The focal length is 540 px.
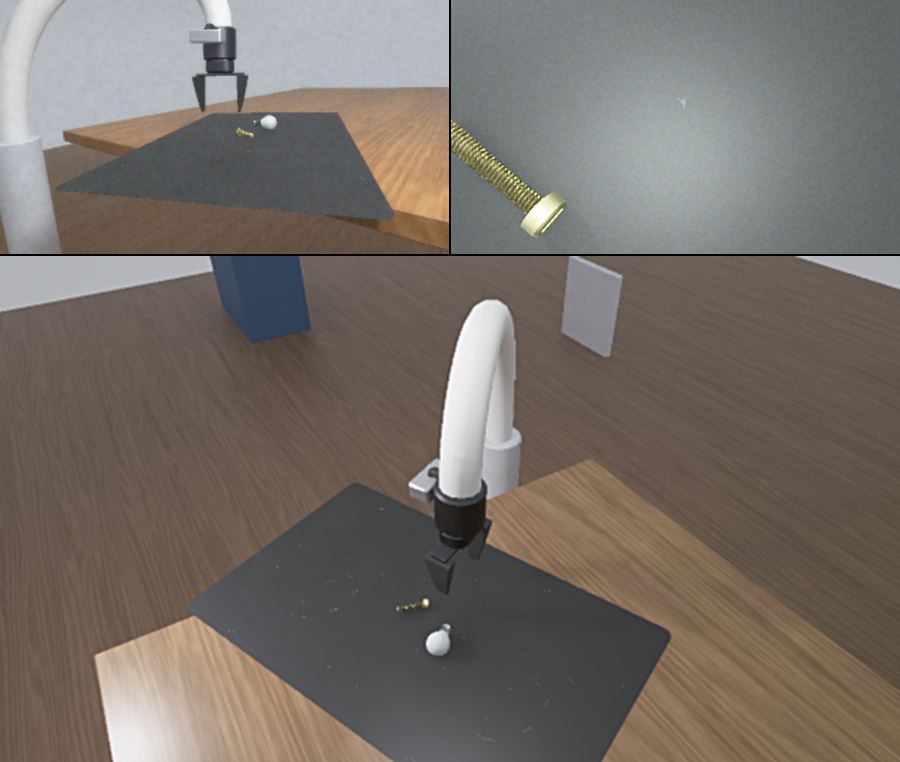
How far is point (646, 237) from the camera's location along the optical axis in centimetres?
18.5

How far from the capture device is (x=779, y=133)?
185mm

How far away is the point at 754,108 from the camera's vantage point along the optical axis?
0.186 metres

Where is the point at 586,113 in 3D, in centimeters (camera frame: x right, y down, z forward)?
(-3.0, -0.5, 18.9)

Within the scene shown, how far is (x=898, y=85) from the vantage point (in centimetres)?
18.4

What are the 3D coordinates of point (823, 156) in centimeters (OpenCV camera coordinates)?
(5.2, 1.0, 18.4)

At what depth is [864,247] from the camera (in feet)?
0.593

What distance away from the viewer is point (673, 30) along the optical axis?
189 mm

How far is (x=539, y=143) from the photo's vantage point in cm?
18.9

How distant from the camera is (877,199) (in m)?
0.182

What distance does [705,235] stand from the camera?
7.25 inches

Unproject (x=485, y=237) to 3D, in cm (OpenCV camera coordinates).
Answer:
(-6.4, 3.8, 18.8)
